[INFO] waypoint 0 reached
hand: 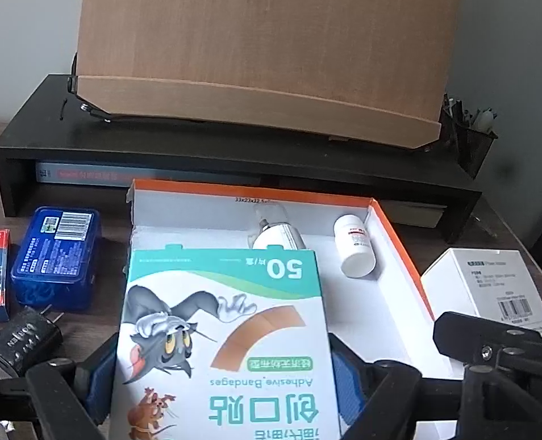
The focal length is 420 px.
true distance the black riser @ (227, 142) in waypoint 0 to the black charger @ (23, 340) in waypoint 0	242 millimeters
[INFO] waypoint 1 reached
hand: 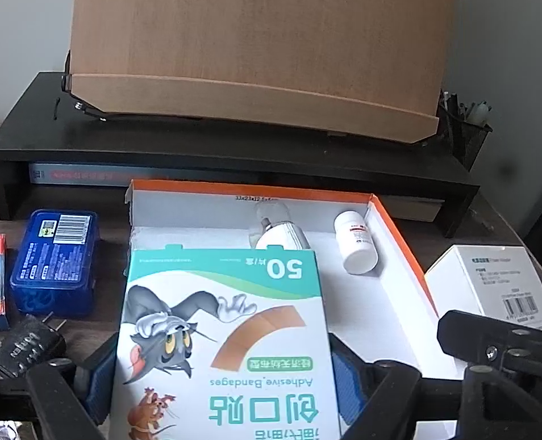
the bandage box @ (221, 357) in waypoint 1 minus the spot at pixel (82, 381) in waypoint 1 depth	25 millimeters
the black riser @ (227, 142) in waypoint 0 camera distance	381 millimeters
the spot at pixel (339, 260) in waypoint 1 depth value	389 millimeters
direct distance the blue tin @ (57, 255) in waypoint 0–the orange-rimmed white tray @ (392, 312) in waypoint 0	278 millimeters
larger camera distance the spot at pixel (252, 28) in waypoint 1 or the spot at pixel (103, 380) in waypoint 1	the spot at pixel (252, 28) in waypoint 1
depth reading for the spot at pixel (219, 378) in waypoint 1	116 millimeters
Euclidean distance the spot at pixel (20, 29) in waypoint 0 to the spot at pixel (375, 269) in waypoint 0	501 millimeters
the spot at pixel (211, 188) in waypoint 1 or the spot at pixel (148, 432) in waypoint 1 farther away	the spot at pixel (211, 188) in waypoint 1
